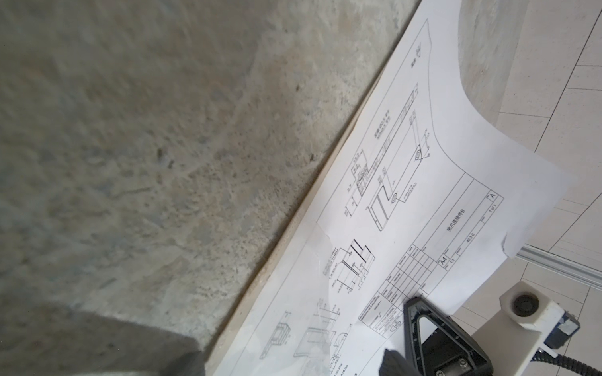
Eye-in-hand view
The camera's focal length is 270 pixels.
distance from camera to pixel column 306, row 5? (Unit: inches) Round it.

3 in

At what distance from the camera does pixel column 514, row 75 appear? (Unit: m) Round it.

0.46 m

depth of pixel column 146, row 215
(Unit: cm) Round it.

6 cm

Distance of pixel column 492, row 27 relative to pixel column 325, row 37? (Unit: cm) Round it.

23 cm

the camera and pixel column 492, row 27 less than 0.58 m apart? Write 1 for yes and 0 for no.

1

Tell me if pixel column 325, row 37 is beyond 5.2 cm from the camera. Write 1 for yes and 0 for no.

1

